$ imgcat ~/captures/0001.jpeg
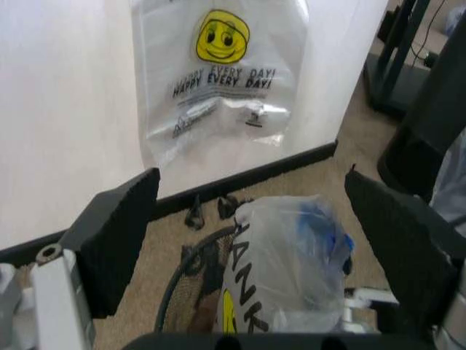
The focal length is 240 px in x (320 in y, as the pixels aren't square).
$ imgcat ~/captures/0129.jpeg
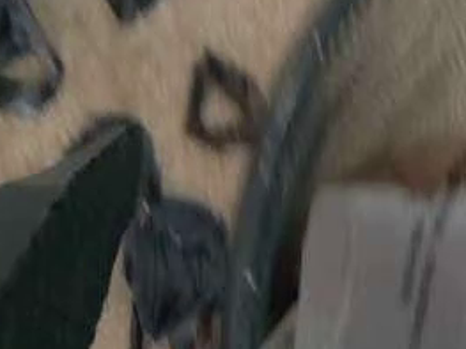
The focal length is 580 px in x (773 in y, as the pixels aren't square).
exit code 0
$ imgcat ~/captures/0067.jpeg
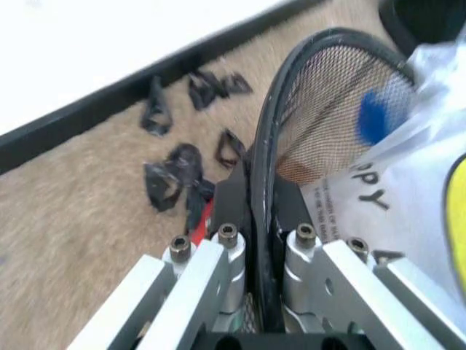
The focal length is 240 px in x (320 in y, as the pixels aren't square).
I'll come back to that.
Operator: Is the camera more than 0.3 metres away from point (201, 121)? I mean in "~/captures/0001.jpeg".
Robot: Yes
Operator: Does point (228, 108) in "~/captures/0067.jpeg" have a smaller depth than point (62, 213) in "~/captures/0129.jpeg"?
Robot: No
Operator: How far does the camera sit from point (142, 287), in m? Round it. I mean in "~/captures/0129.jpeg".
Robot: ~0.37 metres
